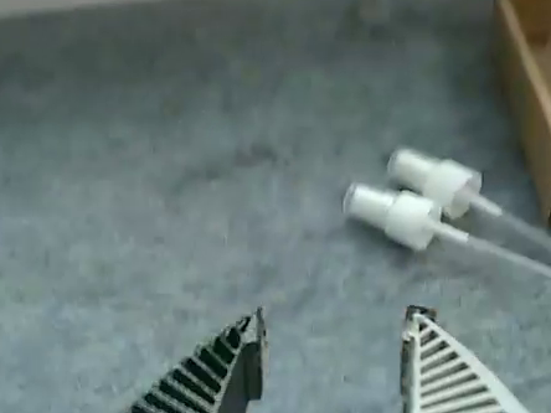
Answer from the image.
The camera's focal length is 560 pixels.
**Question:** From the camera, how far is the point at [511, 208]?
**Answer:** About 26 cm

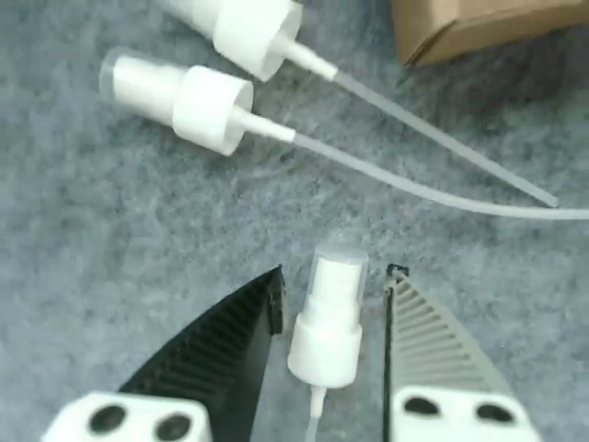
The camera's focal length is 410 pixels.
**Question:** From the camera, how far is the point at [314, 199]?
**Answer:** About 14 cm

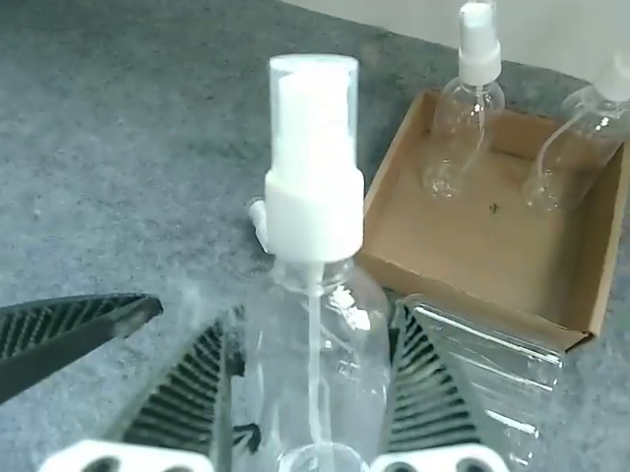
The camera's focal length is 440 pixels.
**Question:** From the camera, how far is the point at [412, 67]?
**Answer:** About 42 cm

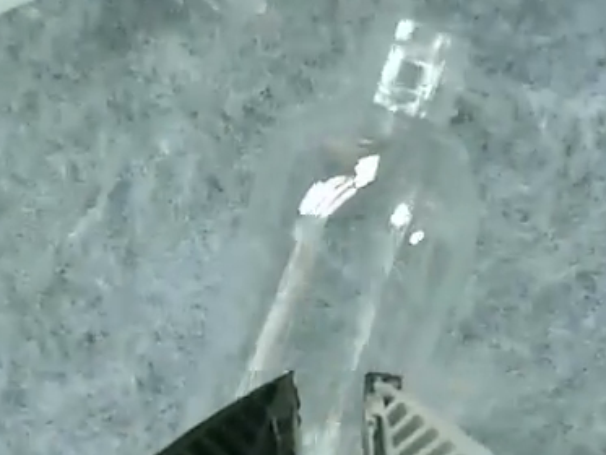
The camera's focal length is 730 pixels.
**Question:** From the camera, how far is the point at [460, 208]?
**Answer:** About 15 cm

